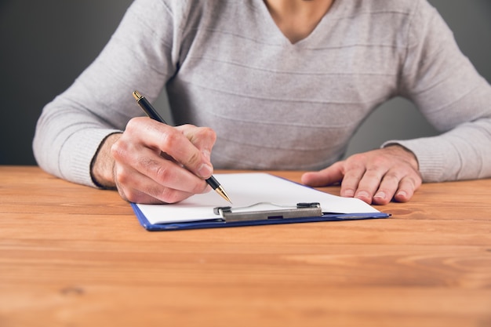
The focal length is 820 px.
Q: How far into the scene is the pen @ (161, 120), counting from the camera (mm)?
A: About 787 mm
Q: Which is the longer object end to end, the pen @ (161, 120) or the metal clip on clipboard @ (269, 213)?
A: The pen
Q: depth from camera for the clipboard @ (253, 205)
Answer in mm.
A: About 734 mm
